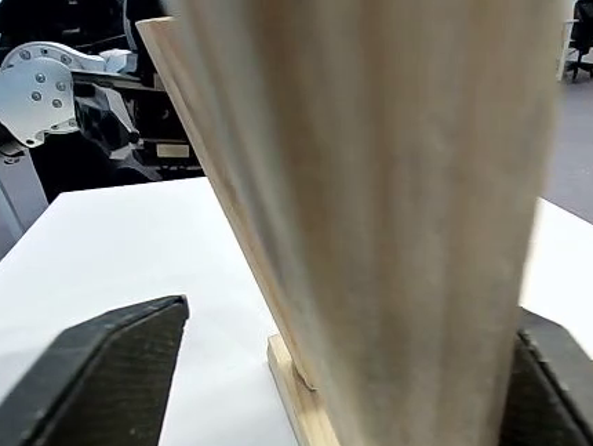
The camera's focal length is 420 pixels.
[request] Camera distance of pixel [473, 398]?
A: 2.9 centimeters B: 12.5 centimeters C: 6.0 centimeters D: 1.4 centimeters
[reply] C
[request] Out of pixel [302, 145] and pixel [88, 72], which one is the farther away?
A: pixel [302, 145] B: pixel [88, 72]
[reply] B
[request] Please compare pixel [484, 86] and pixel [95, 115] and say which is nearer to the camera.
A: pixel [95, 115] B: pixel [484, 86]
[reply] B
